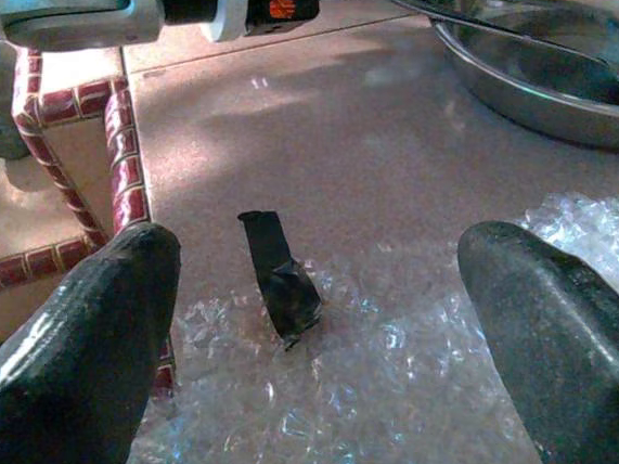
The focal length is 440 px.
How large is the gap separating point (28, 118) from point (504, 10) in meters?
0.26

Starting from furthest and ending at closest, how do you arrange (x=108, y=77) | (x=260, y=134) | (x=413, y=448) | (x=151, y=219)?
1. (x=108, y=77)
2. (x=260, y=134)
3. (x=151, y=219)
4. (x=413, y=448)

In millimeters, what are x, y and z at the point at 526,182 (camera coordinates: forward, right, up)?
(175, 87, 20)

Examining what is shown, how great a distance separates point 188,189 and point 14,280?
0.635 feet

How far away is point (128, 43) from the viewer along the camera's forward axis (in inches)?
7.19

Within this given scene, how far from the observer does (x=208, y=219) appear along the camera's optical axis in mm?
173

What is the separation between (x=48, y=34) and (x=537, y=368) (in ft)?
0.62

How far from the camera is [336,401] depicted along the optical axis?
0.369 ft

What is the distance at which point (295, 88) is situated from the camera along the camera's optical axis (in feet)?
0.74

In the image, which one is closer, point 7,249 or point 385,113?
point 385,113

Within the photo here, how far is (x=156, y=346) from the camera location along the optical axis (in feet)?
0.26

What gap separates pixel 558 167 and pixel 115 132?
20.3 cm

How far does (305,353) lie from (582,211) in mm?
118

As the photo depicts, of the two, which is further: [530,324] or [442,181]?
[442,181]

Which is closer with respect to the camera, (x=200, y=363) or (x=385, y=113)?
(x=200, y=363)

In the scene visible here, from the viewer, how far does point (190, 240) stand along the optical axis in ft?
0.55

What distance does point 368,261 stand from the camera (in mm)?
147

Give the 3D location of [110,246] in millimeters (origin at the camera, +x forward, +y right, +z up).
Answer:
(82, -38, -3)

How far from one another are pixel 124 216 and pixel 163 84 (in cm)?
9.4

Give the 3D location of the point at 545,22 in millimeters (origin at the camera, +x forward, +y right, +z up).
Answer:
(229, 126, 112)

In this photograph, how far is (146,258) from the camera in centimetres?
8.3

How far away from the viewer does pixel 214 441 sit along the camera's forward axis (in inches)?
4.34

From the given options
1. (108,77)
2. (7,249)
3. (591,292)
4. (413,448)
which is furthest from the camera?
(7,249)
